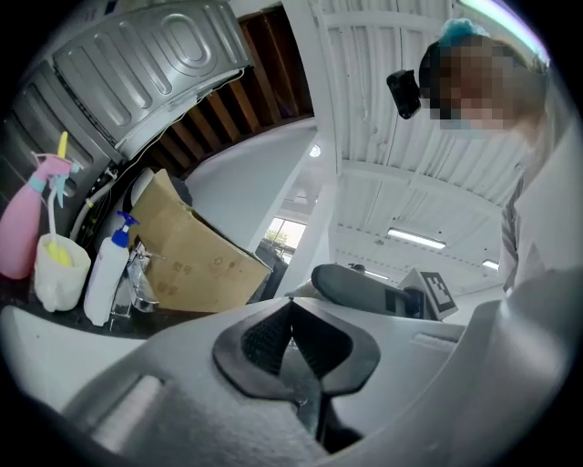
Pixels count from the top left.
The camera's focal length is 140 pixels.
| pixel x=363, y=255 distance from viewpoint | 4.53 metres. |
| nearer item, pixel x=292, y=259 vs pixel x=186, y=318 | Pixel x=186, y=318. |
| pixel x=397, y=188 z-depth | 1.82 metres. |
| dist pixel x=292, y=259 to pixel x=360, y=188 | 1.72 metres. |
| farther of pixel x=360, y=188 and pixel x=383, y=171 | Pixel x=360, y=188. |
